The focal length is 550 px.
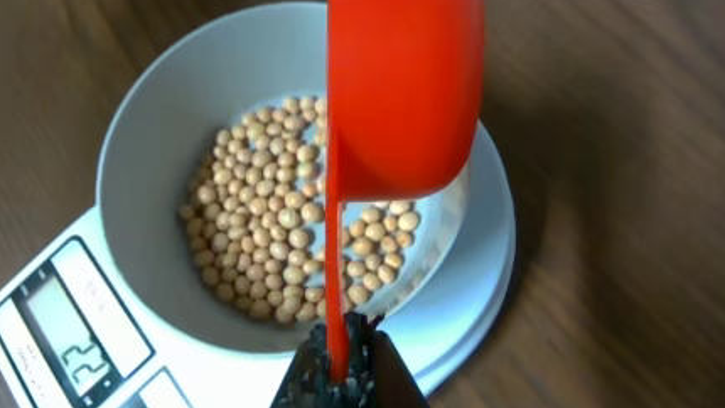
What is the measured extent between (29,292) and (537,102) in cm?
24.8

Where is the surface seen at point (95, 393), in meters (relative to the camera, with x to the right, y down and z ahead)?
(-0.108, 0.077, 0.217)

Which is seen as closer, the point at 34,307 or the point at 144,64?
the point at 34,307

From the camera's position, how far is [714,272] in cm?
23.1

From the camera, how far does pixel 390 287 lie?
194 mm

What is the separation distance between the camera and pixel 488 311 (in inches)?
8.08

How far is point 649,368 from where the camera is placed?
0.725ft

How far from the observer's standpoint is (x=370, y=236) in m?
0.20

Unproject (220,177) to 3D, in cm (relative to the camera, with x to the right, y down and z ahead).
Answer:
(-5.6, -1.0, 21.1)

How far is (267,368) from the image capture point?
209 mm

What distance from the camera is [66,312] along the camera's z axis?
0.23m

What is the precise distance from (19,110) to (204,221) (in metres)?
0.16

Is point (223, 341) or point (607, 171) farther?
point (607, 171)

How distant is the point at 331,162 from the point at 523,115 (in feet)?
0.59

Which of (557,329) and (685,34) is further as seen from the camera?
(685,34)

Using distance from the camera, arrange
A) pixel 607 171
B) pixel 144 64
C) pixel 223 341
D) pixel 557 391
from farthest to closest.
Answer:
pixel 144 64 → pixel 607 171 → pixel 557 391 → pixel 223 341

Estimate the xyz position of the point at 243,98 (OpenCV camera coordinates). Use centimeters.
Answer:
(-4.8, -4.2, 21.6)

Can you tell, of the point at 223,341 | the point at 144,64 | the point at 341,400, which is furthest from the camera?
the point at 144,64

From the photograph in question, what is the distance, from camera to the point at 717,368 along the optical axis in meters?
0.22

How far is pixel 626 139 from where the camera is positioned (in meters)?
0.25

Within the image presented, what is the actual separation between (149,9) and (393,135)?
0.25m

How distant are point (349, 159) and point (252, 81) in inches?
4.65

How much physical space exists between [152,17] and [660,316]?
29.2 cm
